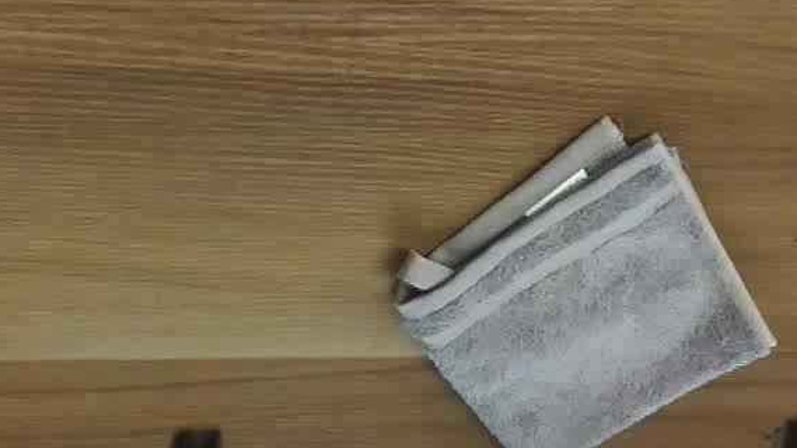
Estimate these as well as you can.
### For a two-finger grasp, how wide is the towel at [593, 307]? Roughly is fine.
Somewhere near 18 centimetres.

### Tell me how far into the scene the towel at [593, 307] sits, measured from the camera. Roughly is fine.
The camera is 61 centimetres from the towel at [593, 307].

